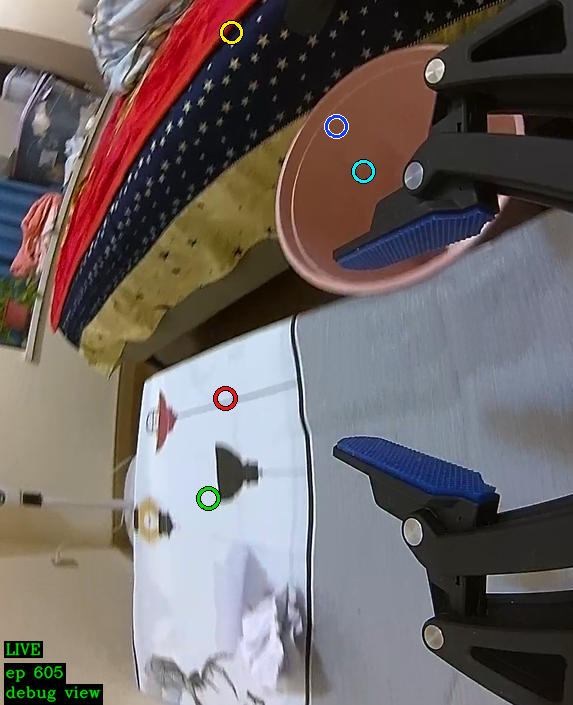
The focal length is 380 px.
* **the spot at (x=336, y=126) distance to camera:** 34.8 centimeters
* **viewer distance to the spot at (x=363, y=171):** 38.7 centimeters
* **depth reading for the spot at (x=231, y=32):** 26.8 centimeters
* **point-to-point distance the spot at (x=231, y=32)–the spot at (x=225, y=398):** 37.0 centimeters
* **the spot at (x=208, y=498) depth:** 35.5 centimeters
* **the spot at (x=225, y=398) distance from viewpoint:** 35.8 centimeters
